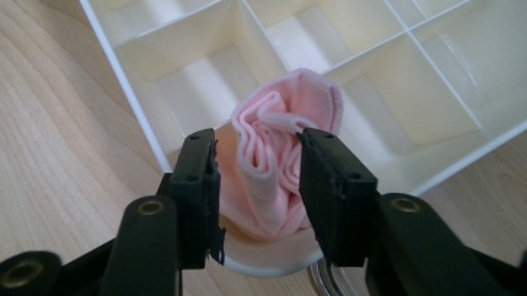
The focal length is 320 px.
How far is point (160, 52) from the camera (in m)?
0.169
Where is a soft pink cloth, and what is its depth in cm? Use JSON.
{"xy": [295, 103], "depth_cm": 13.0}
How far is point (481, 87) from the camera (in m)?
0.190
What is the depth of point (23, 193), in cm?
17.8
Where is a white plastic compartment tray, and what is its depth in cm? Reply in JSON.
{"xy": [414, 28], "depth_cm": 15.4}
